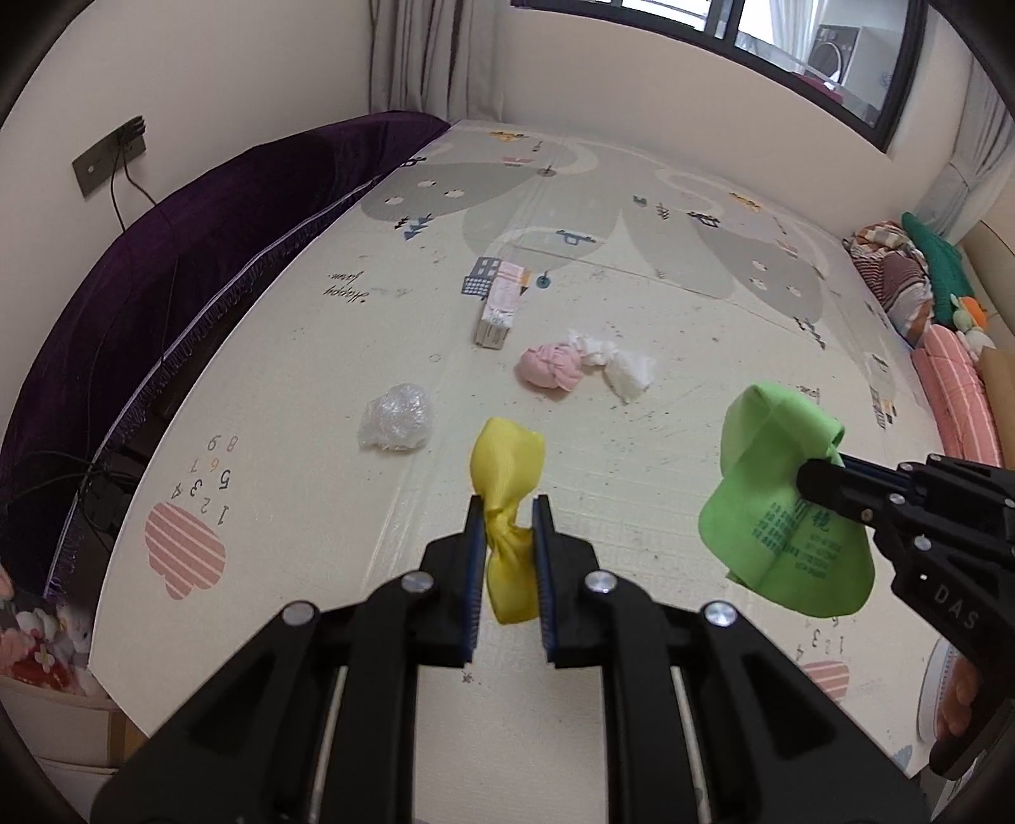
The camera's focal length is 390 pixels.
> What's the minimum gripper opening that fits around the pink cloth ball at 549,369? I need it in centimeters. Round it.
About 8 cm.
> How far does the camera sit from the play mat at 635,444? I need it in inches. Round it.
That's 18 in.
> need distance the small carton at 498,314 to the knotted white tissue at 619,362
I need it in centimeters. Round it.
16 cm
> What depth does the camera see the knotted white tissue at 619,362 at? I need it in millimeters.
Looks like 472 mm.
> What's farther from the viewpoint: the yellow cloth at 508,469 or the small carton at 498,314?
the small carton
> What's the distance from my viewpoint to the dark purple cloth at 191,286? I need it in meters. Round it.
Somewhere near 0.43 m.
